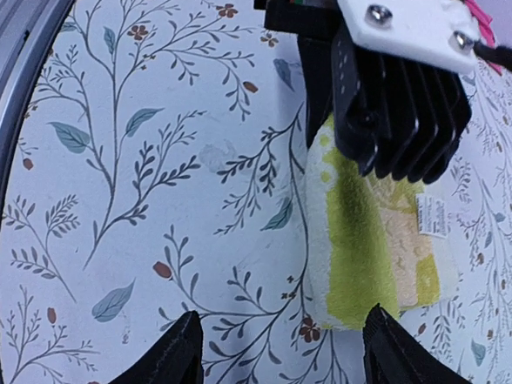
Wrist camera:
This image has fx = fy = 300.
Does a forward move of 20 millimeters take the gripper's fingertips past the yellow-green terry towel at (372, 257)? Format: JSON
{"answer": false}
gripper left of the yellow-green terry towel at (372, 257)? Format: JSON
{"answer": true}
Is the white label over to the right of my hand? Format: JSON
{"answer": true}
